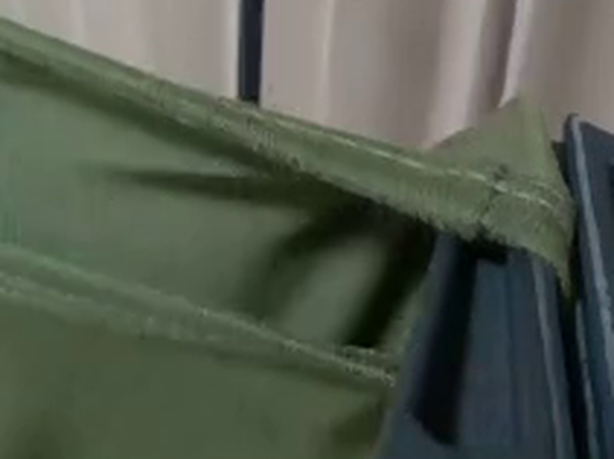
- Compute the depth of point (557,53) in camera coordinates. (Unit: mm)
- 835 mm
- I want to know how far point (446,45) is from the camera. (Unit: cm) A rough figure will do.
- 94 cm
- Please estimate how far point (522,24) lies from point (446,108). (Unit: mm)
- 160 mm
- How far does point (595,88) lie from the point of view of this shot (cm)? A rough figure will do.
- 85 cm
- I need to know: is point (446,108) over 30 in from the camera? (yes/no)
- yes
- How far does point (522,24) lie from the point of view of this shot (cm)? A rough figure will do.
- 84 cm
